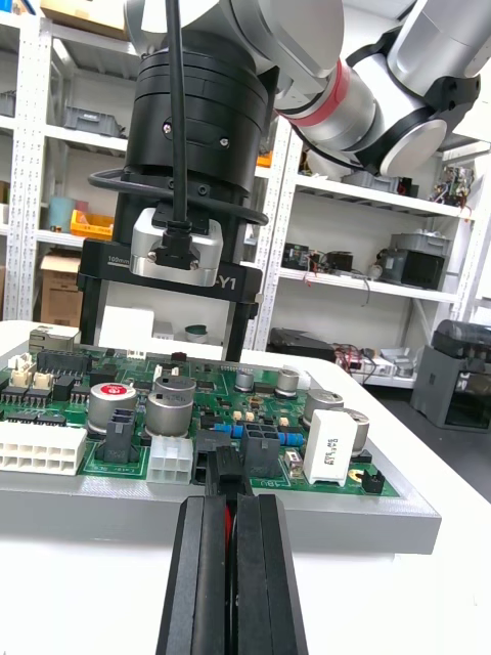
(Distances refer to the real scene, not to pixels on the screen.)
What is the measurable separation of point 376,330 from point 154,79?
3.026 m

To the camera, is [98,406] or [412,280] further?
[412,280]

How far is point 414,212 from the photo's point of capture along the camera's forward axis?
2886 mm

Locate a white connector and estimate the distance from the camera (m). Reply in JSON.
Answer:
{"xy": [170, 472], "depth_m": 0.138}

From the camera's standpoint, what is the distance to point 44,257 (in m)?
2.374

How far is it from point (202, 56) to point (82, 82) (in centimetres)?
279.2

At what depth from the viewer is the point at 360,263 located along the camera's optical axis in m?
3.040

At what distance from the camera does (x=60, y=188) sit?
8.258 feet

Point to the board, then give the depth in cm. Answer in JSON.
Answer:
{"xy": [256, 409], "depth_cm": 21.7}

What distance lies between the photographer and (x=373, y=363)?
286.5cm

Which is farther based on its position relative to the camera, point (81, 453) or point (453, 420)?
point (453, 420)

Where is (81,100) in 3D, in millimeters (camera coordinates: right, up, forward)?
(-1013, 1421, 2505)

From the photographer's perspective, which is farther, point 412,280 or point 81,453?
point 412,280

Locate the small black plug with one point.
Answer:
[220, 466]

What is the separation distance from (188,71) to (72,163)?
2.666 metres

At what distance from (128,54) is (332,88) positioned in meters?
2.411

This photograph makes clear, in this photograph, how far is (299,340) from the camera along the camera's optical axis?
2.780 metres

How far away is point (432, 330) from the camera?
9.528 ft

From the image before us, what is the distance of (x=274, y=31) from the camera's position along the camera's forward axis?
0.815ft

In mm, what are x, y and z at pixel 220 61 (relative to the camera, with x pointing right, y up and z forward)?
(-14, 166, 250)
